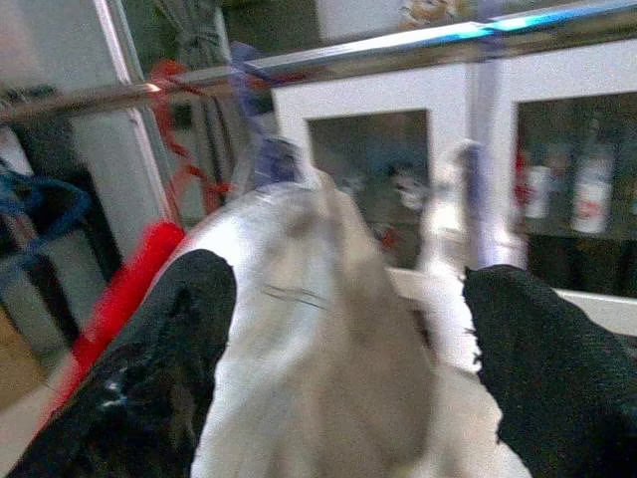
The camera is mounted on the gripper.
The segment joining the surface at (507, 276) and the surface at (560, 377) has a length of 2.6 cm.
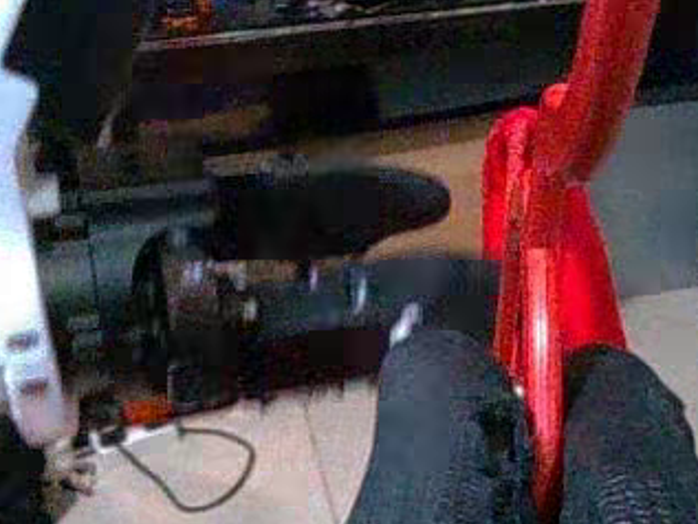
The segment joining the surface at (89, 150) and the surface at (342, 179) has a length of 6.0 cm.
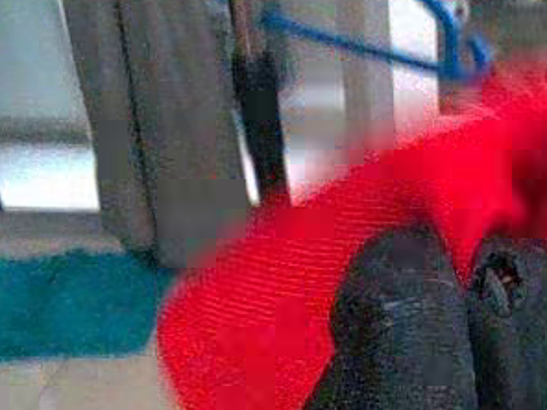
The segment joining the surface at (146, 67) and the surface at (509, 390) has a length of 125.6 cm.
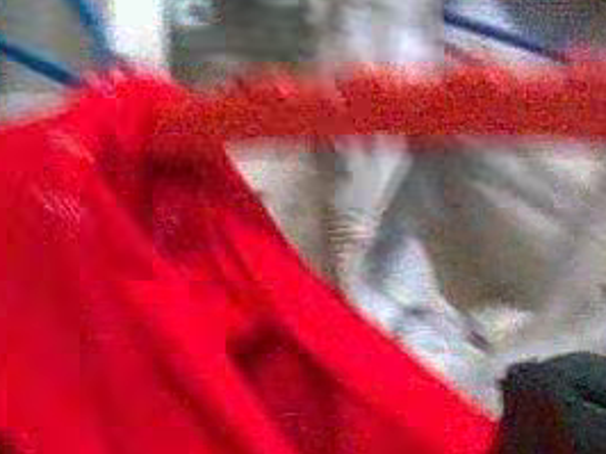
The segment joining the surface at (436, 343) and the surface at (117, 359) has a length of 55.1 cm.
